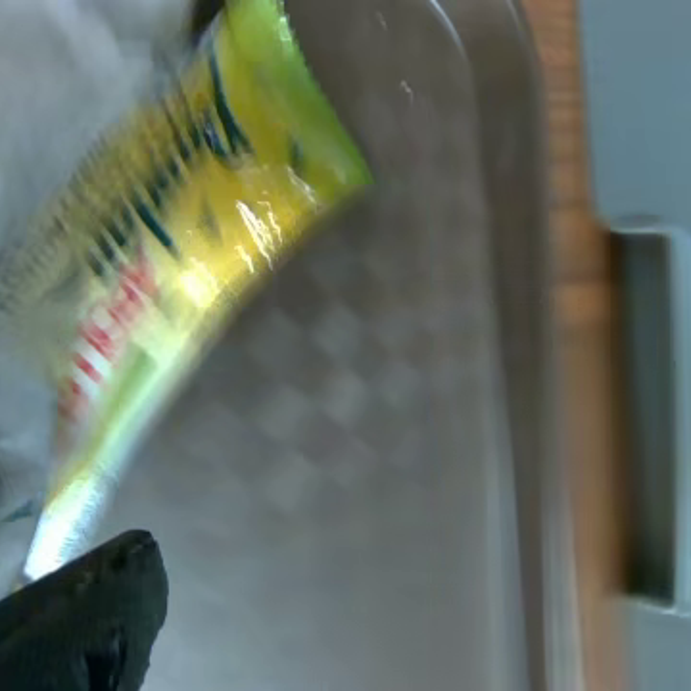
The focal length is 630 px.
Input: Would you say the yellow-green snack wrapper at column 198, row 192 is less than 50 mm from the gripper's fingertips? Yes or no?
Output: no
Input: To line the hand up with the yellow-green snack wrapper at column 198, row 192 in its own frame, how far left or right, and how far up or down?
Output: left 42 mm, then up 47 mm
